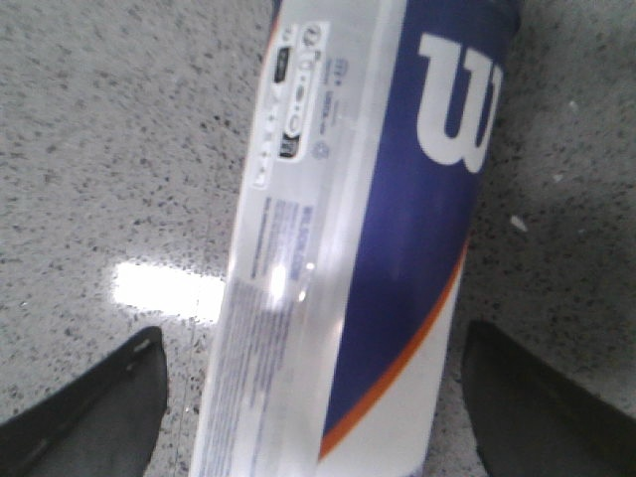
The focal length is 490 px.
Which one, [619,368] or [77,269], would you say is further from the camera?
[77,269]

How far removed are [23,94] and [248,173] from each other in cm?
14.5

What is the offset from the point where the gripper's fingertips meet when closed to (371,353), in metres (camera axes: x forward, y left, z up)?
(0.002, -0.011, 0.001)

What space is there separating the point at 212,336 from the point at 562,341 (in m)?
0.139

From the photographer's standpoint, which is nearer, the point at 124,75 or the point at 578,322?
the point at 578,322

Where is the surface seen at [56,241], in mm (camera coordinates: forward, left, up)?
(214, 112, -6)

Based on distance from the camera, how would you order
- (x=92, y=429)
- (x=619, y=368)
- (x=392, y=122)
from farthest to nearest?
(x=619, y=368) > (x=392, y=122) > (x=92, y=429)

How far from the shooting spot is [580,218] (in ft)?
0.611

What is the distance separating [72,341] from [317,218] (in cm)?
15.3

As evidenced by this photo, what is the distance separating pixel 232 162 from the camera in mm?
203

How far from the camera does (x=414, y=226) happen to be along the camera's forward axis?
12.0 cm

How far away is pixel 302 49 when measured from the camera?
0.390 ft

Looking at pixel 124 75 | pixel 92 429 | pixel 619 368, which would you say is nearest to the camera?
pixel 92 429

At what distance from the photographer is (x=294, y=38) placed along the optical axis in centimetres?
12.0

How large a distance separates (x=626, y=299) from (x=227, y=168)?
163mm

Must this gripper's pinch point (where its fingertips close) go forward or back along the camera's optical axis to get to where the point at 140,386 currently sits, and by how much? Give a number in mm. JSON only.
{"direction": "back", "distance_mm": 21}

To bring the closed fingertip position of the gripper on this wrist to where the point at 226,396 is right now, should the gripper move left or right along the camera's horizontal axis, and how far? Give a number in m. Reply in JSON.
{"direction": "left", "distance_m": 0.026}

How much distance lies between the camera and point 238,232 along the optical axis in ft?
0.424

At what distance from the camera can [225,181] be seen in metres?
0.204

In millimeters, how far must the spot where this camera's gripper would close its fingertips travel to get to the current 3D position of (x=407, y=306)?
24

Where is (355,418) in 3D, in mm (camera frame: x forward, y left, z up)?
(119, -10, -46)

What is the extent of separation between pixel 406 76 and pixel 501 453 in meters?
0.084

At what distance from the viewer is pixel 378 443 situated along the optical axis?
122 mm

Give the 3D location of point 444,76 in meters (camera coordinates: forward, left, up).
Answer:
(0.121, -0.032, 0.037)

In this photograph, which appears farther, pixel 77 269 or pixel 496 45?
pixel 77 269

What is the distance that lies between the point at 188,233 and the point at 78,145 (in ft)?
0.201

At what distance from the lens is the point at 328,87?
117 mm
